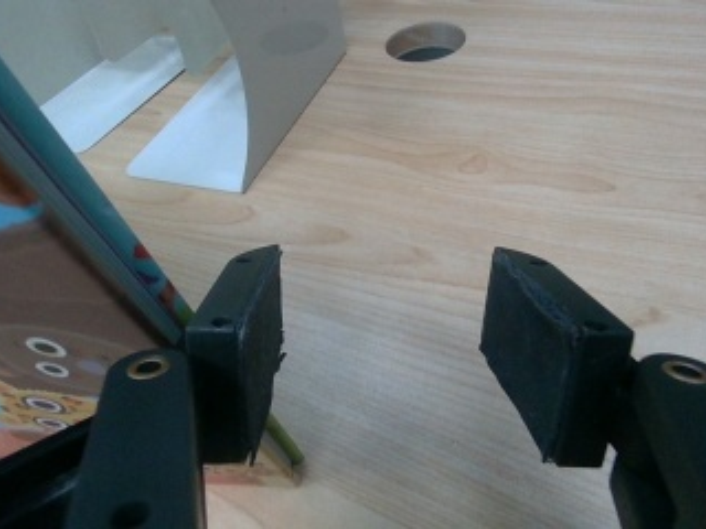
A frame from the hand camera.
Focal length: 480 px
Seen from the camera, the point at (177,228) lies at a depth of 0.228 m.
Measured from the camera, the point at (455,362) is 0.162 m away.
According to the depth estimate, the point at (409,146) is 0.237 m from the camera.
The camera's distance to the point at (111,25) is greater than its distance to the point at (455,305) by 0.134 m.
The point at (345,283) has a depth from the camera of 0.191 m.
